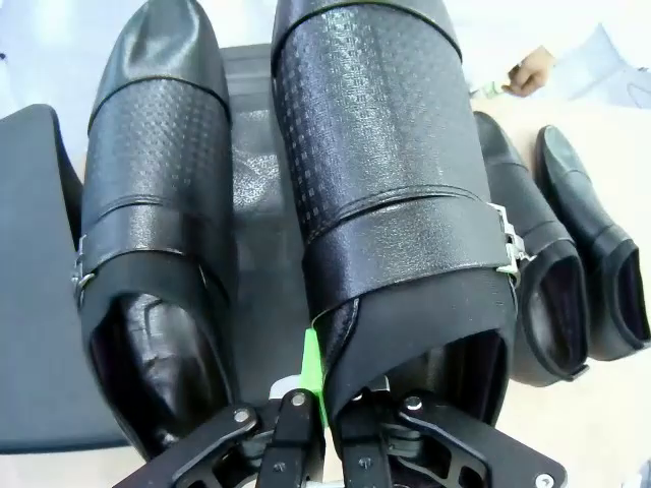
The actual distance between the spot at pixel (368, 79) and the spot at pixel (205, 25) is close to 133 mm.
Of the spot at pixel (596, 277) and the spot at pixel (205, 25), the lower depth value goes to the spot at pixel (205, 25).
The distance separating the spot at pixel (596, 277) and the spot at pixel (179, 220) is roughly 363 mm.
